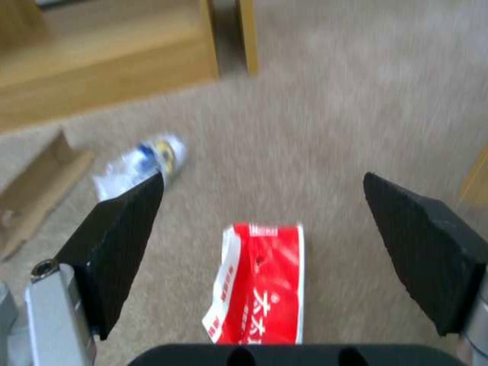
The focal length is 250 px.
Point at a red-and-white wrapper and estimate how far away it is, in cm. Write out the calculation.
Pixel: (256, 309)
Edge pixels: (214, 283), (303, 285)
Apparent span = √((303 - 214)² + (285 - 283)²) = 89 px
Physical span ≈ 10.7 cm
Distance = focal length × physical span / apparent span = 250 × 10.7 / 89 = 30.1 cm
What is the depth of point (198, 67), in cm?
60.1
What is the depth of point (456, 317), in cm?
7.5
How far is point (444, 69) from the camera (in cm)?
55.3
